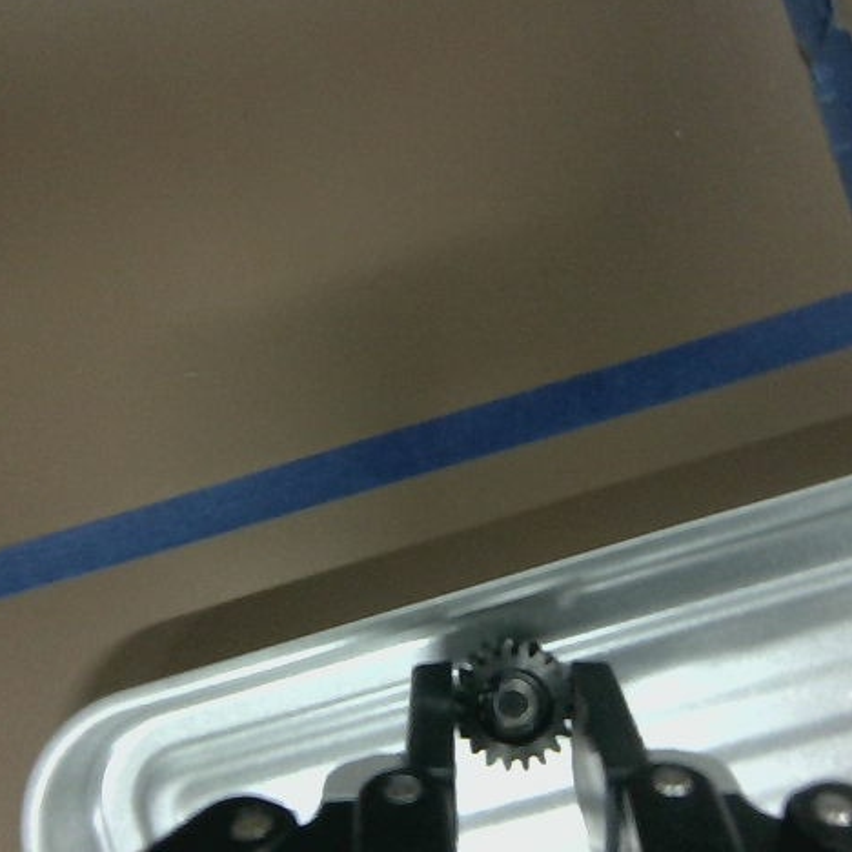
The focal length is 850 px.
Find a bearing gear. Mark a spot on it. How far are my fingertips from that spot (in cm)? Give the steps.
Where the fingertips would meet: pixel (512, 720), depth ≈ 16.0 cm
Bearing gear: pixel (512, 687), depth ≈ 14.5 cm
Forward = object depth − fingertip depth = 14.5 − 16.0 = -1.5 cm
Right of the fingertips ≈ -0.1 cm
Down from the fingertips ≈ -1.1 cm
Distance = √(forward² + right² + down²) = √((-1.5)² + (-0.1)² + (-1.1)²) = 1.9 cm
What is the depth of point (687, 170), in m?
0.162
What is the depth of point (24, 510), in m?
0.178
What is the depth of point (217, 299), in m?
0.173
